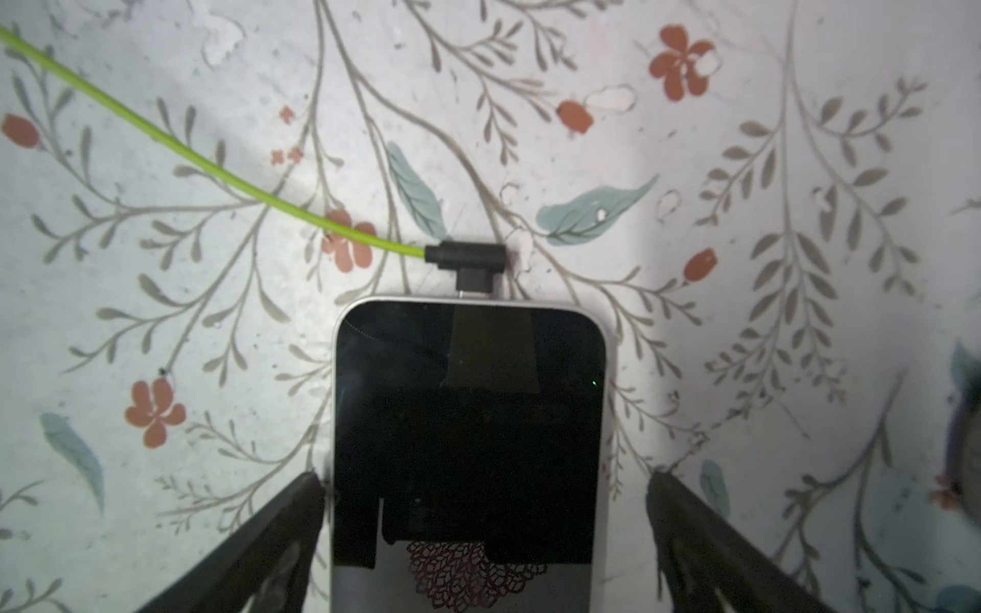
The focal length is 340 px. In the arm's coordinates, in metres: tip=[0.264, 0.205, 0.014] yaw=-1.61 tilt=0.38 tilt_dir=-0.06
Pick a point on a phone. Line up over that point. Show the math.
Phone: at (468, 452)
Going straight down, the gripper lands at: (489, 492)
Gap right in the image: about -0.005 m
Gap up in the image: about 0.012 m
Image right, in the arm's axes = (cos(yaw), sin(yaw)) = (cos(-1.61), sin(-1.61)) = (-0.039, -0.999)
Image up, in the arm's axes = (-sin(yaw), cos(yaw)) = (0.999, -0.039)
Move = gap right * image right + gap up * image up = -0.005 * (-0.039, -0.999) + 0.012 * (0.999, -0.039) = (0.012, 0.005) m
Target = tip + move = (0.264, 0.205) + (0.012, 0.005) = (0.276, 0.210) m
Distance to move = sqrt(0.012^2 + 0.005^2) = 0.013 m
Lined up before the move (within 0.02 m)? 0.013 < 0.02, so yes
